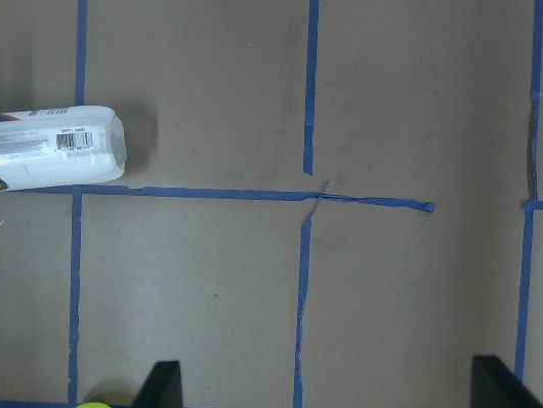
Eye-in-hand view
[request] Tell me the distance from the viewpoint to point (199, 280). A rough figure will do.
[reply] 51 cm from the camera.
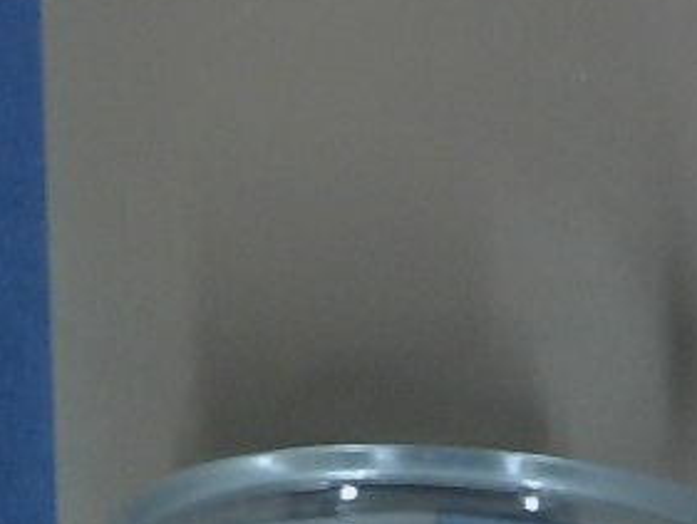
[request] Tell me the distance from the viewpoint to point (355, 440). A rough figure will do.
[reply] 17 cm from the camera.
